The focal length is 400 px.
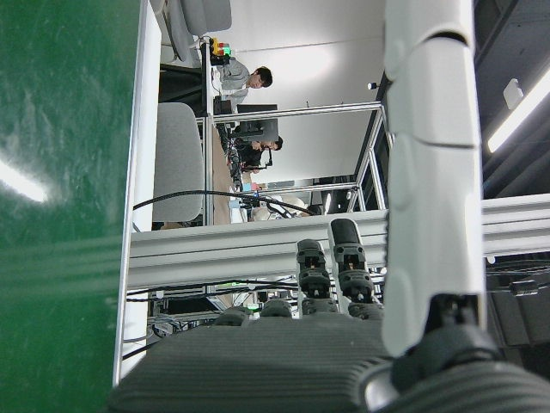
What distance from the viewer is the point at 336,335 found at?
0.089 metres

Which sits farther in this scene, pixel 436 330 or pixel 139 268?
pixel 139 268

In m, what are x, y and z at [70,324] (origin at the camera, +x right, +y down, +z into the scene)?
(-0.115, 0.065, 0.223)

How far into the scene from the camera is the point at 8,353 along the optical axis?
0.167 meters

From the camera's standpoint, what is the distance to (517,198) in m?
0.458

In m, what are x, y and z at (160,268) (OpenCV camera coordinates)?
(-0.130, 0.067, 0.449)

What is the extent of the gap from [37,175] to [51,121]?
0.035 metres

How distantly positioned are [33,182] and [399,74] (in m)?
0.185

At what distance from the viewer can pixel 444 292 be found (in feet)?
0.215

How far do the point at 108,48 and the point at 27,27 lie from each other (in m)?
0.119

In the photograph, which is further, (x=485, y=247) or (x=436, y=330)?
(x=485, y=247)

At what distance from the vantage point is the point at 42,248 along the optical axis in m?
0.199

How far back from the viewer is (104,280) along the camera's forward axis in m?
0.272

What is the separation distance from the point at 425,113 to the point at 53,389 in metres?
0.217

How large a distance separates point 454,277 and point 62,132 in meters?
0.228

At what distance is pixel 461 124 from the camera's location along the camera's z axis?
0.070m

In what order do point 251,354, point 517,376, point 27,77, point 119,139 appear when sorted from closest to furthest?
point 517,376, point 251,354, point 27,77, point 119,139

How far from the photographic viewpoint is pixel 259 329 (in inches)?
3.62

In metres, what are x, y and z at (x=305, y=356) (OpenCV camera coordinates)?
(0.006, 0.030, 0.081)

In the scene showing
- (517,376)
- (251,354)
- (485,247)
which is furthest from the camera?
(485,247)

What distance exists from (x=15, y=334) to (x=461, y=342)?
183mm

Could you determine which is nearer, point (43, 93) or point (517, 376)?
point (517, 376)

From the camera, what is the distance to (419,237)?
0.068 meters
